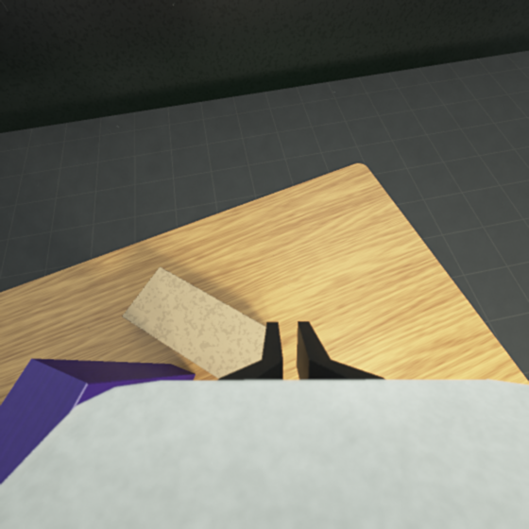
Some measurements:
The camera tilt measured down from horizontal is 68 degrees.
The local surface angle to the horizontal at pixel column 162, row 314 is 0 degrees.
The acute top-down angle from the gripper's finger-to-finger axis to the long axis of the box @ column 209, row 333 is 29 degrees.
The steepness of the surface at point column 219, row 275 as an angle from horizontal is 0 degrees.
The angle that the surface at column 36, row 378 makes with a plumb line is 90 degrees.
